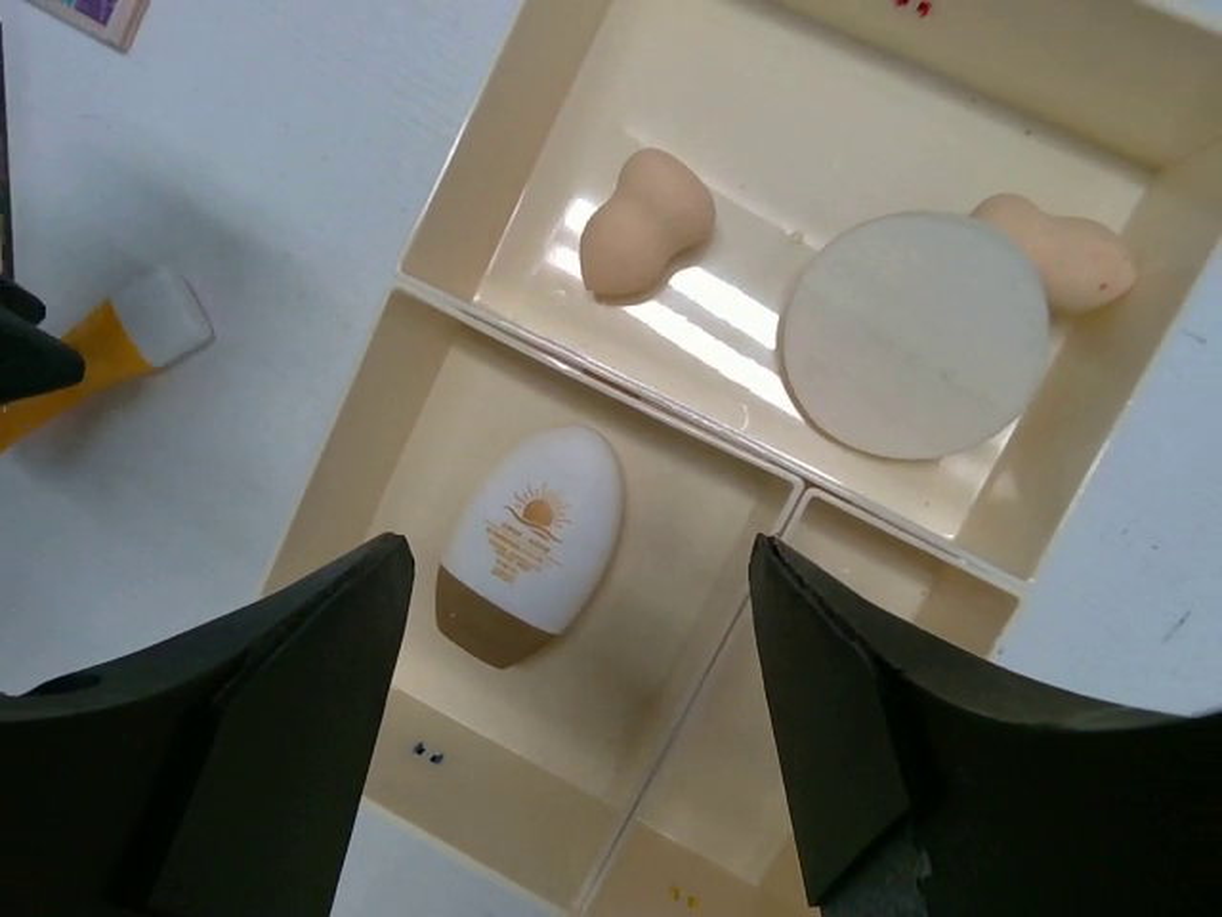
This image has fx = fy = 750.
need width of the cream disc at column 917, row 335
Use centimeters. 8.8 cm
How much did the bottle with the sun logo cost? The photo doesn't show what it cost, so I can't tell.
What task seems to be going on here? A gripper seems to be sorting small items into or out of open trays.
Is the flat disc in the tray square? No, it's round.
